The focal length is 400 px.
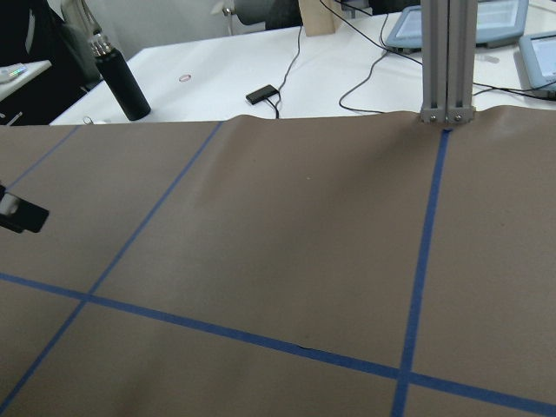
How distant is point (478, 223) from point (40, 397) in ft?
1.680

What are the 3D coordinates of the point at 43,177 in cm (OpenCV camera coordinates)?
(-45.7, -5.7, 77.7)

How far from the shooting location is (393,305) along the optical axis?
1.304 ft

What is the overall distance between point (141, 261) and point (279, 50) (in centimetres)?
83.7

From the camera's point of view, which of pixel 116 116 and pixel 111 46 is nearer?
pixel 111 46

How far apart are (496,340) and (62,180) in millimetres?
737

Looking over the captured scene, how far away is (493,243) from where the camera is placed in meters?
0.415

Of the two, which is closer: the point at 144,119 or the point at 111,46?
the point at 111,46

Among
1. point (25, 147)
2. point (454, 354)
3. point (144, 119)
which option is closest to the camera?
point (454, 354)

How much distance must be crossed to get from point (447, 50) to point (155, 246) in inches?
17.99

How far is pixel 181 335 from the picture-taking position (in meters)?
0.439

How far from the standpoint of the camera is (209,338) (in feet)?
1.401

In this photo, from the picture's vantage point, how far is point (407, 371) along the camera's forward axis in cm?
35.1

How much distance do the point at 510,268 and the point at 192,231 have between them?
0.383 m

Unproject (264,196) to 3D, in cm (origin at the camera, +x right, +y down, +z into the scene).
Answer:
(-1.9, -1.4, 56.4)

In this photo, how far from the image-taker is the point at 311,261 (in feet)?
1.518

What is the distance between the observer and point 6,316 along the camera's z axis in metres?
0.535

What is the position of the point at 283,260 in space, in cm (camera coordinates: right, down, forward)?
(0.7, 6.3, 47.5)

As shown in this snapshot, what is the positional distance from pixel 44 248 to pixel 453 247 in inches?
22.82

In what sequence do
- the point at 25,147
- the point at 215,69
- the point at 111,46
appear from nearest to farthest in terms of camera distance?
1. the point at 25,147
2. the point at 111,46
3. the point at 215,69

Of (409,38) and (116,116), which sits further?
(116,116)

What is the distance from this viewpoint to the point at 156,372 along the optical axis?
16.36 inches

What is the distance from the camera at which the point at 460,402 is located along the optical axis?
0.323m
